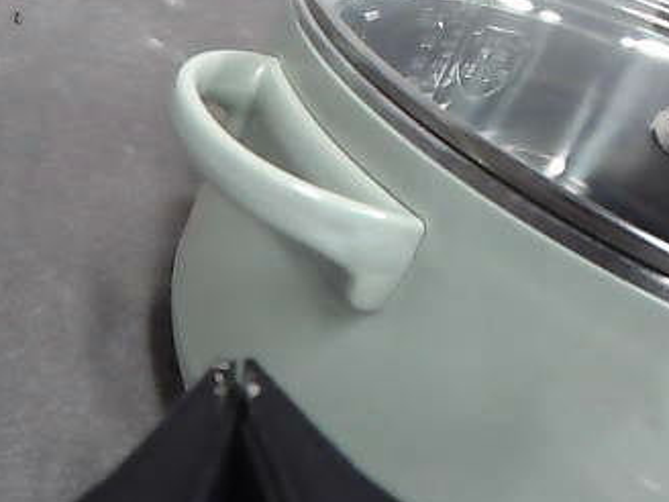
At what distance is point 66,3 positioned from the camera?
508 mm

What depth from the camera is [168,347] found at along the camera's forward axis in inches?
12.12

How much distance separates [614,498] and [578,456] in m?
0.011

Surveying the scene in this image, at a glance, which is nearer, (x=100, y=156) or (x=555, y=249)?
(x=555, y=249)

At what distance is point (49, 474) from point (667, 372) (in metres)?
0.161

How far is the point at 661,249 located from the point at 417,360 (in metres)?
0.054

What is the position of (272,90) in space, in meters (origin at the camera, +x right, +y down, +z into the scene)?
(-0.015, -0.038, 0.220)

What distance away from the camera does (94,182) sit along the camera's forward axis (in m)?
0.371

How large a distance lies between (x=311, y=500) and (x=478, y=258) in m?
0.100

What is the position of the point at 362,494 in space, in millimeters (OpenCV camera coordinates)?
(3, 24, 93)

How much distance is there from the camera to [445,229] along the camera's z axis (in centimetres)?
18.7

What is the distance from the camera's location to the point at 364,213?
187 mm

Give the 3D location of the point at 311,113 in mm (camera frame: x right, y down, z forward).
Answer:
(-5, -32, 211)

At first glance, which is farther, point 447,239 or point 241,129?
point 241,129

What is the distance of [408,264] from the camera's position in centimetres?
19.4

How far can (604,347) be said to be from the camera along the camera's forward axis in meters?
0.178

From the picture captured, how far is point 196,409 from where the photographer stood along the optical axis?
112mm

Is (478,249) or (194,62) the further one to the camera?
(194,62)

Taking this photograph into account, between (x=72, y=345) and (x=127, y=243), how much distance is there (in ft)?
0.208

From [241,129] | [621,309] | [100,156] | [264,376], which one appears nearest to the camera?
[264,376]

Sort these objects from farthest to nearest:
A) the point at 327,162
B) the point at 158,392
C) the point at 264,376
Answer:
1. the point at 158,392
2. the point at 327,162
3. the point at 264,376

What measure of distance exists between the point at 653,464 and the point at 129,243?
21.6cm

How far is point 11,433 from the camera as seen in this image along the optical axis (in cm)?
25.7
